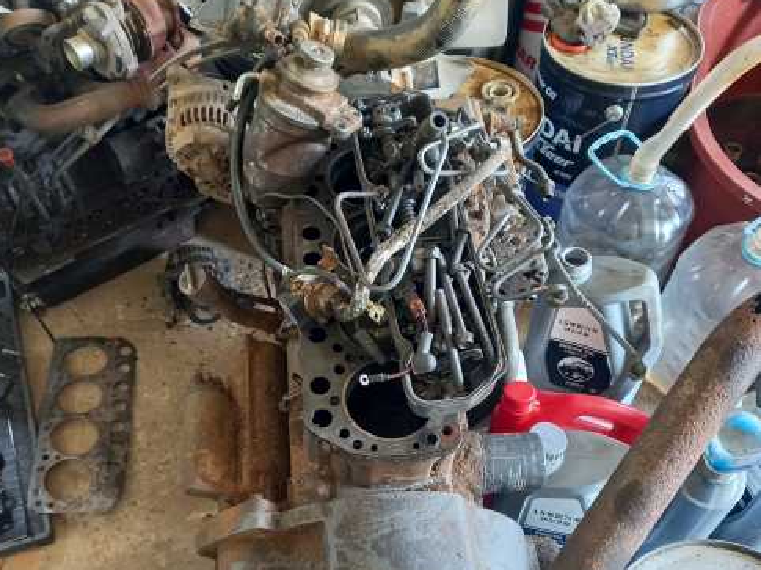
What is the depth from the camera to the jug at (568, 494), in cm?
121.9
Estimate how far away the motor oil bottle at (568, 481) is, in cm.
121.9
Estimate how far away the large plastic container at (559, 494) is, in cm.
121.9
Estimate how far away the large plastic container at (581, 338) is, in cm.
141.6
